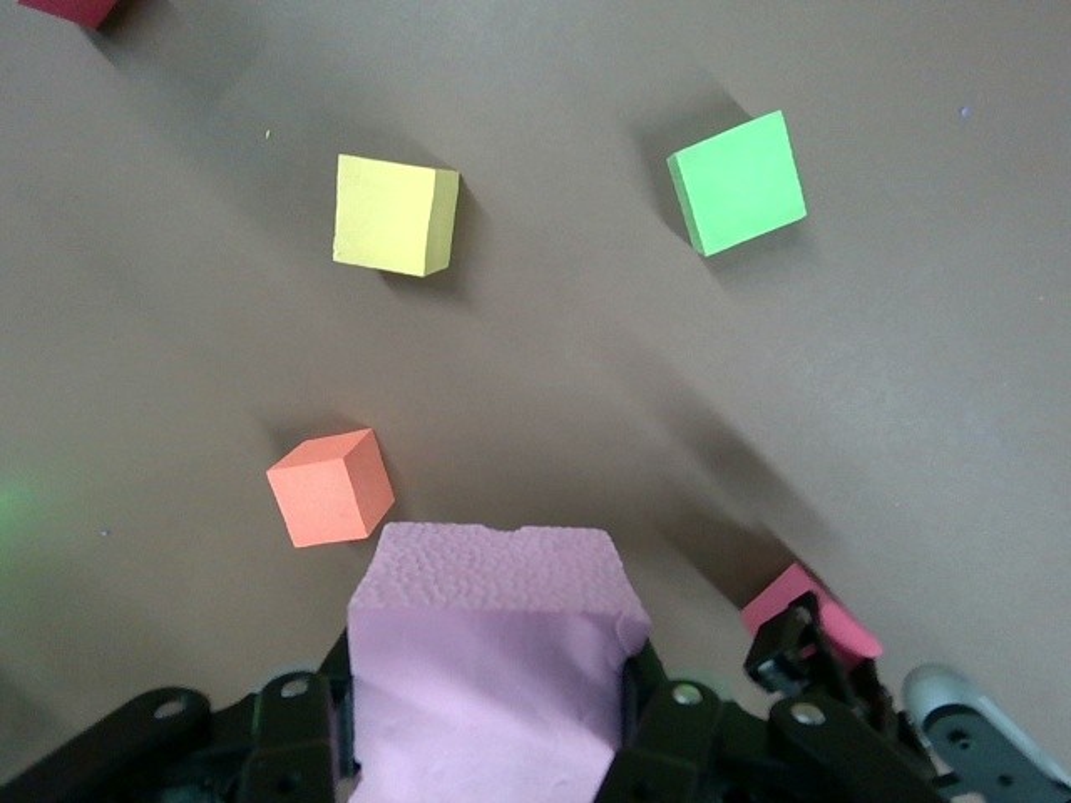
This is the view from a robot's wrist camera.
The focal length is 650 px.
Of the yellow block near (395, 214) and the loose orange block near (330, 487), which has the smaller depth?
The yellow block.
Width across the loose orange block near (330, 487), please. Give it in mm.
About 80mm.
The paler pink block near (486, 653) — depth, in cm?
About 12.6cm.
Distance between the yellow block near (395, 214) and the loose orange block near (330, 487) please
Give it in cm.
About 19.1cm.
